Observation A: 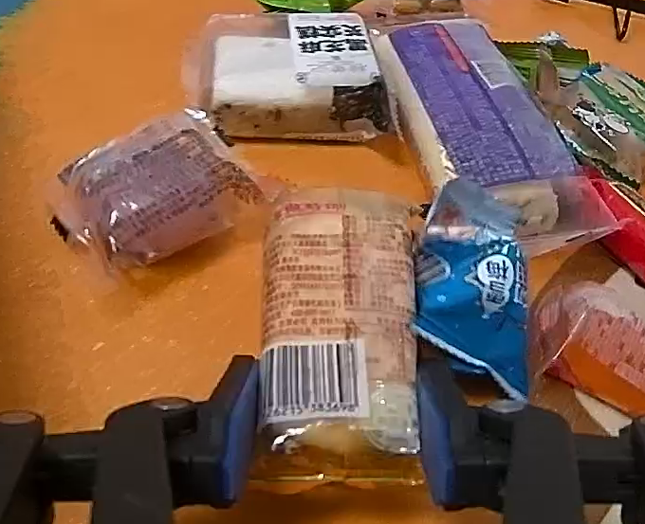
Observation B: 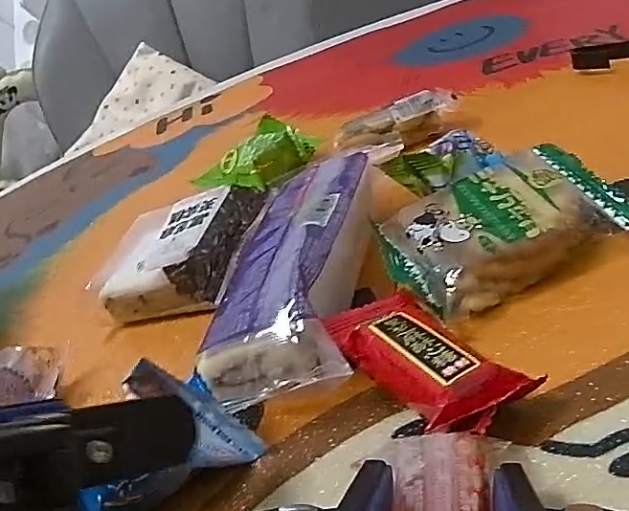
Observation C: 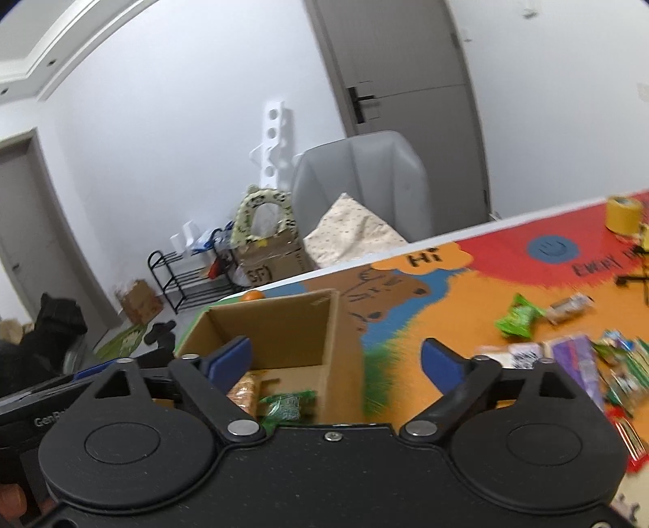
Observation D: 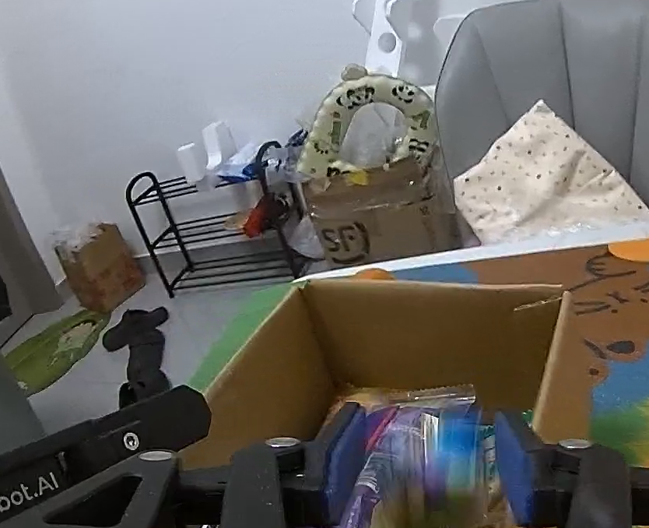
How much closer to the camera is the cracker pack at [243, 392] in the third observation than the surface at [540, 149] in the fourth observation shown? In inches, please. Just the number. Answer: 25.0
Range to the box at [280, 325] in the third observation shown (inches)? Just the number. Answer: 12.6
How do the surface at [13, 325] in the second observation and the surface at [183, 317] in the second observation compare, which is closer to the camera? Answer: surface at [183, 317] in the second observation
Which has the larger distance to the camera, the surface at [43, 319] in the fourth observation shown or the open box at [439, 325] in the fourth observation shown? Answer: surface at [43, 319] in the fourth observation shown
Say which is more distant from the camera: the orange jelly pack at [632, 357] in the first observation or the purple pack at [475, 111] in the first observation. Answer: purple pack
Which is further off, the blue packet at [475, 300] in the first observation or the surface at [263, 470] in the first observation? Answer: blue packet at [475, 300] in the first observation
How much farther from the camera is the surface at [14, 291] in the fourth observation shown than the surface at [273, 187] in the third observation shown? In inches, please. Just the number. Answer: 35.9
